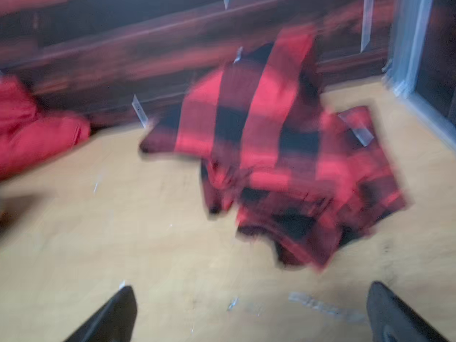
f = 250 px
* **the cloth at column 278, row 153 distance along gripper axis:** 13.2 cm
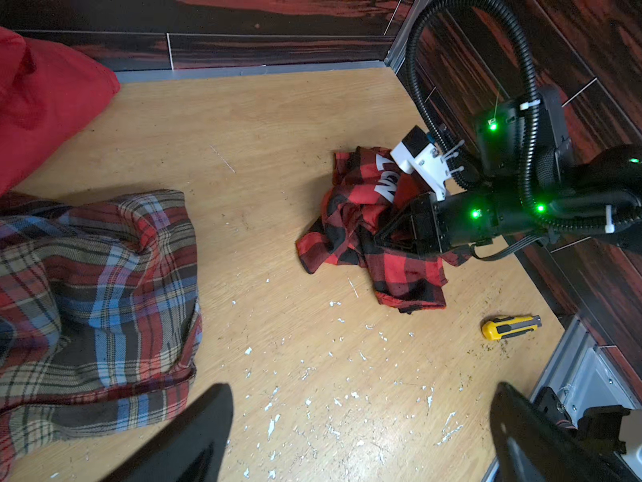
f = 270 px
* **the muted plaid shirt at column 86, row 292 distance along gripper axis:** 11.3 cm
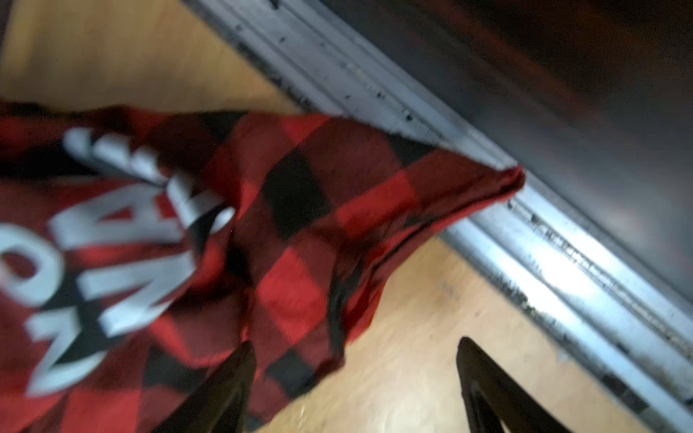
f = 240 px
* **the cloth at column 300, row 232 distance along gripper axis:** 4.5 cm
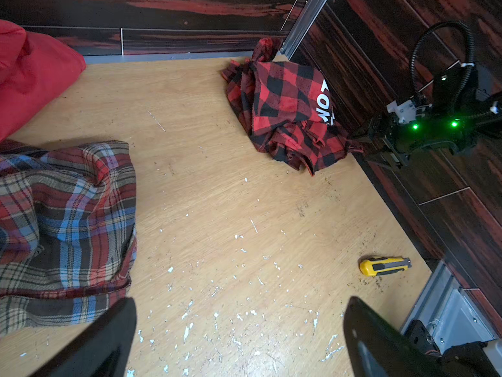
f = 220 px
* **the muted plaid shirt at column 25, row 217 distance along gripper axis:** 10.2 cm
